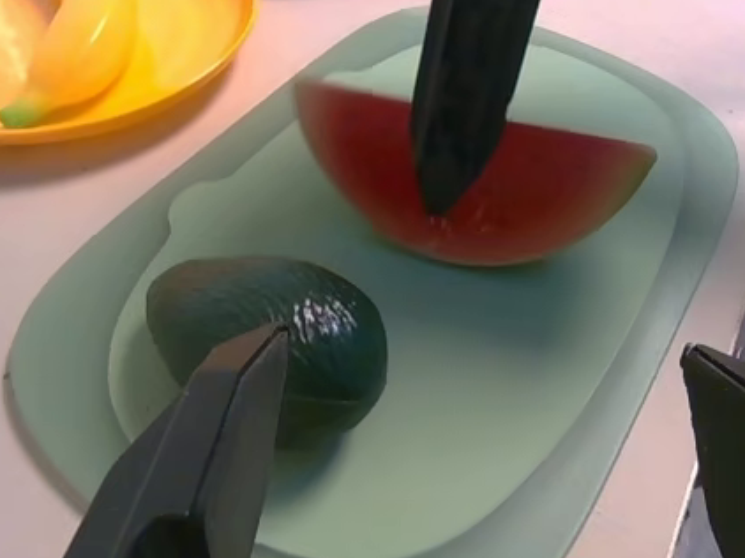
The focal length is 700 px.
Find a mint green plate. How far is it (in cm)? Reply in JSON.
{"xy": [454, 500], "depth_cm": 23.5}
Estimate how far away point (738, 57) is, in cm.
39.9
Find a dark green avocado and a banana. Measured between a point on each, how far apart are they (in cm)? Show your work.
Dark green avocado: pixel (203, 302), depth ≈ 20.9 cm
Banana: pixel (82, 53), depth ≈ 32.6 cm
Offset in the image plane ≈ 15.4 cm
Depth offset = 32.6 − 20.9 = 11.7 cm
Straight-line distance = √(offset in the image plane² + depth offset²) = √(15.4² + 11.7²) = 19.3 cm
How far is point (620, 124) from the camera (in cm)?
35.6
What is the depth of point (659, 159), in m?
0.34
